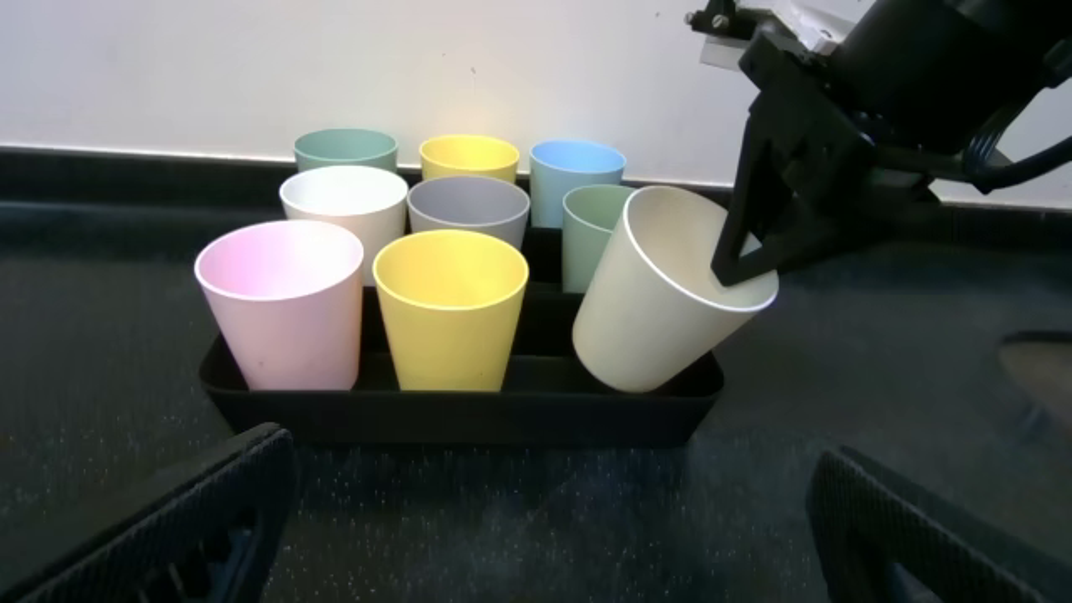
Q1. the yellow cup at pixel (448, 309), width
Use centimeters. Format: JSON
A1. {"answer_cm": 7.0}

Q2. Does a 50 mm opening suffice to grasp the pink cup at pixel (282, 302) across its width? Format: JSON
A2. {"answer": false}

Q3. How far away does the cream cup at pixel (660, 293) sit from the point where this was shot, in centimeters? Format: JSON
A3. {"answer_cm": 23.8}

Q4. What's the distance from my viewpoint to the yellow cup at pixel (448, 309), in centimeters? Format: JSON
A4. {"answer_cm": 25.5}

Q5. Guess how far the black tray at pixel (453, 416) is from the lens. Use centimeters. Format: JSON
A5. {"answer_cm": 28.5}

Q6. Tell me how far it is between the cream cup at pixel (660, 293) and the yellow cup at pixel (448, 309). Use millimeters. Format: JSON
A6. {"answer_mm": 97}

